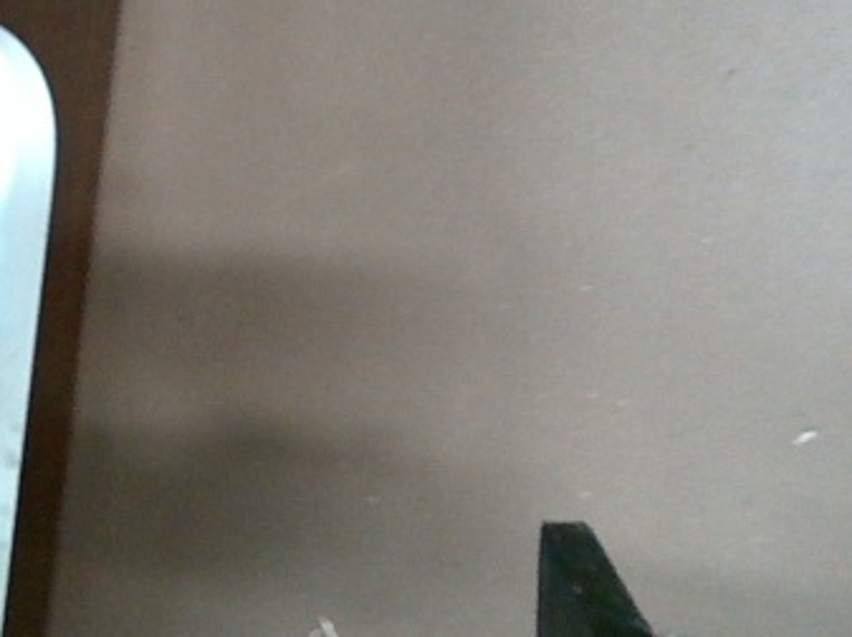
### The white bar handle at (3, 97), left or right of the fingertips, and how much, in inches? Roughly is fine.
For the white bar handle at (3, 97): 1 in left.

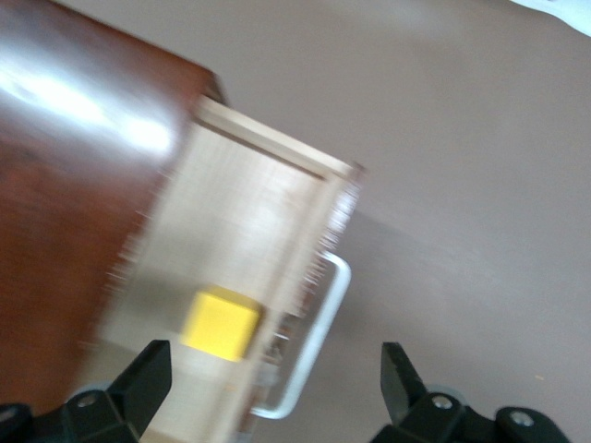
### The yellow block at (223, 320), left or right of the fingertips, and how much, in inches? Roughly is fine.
For the yellow block at (223, 320): 2 in left.

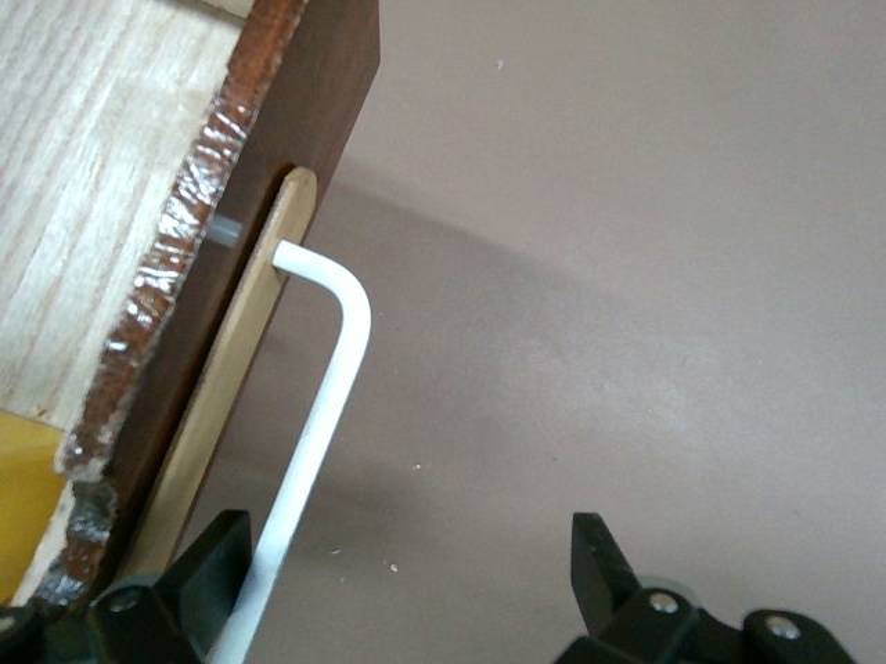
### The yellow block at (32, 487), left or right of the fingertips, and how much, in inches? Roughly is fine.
For the yellow block at (32, 487): 4 in left.

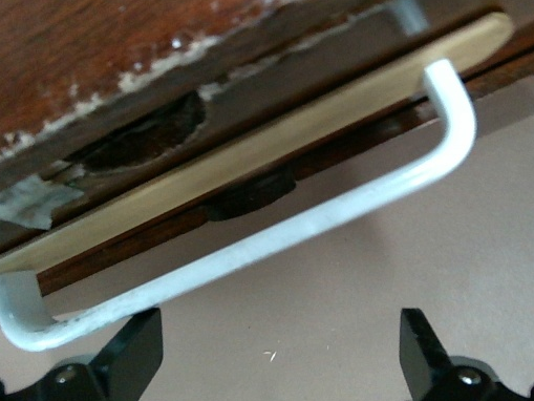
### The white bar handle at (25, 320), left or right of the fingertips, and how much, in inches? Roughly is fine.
For the white bar handle at (25, 320): 3 in left.

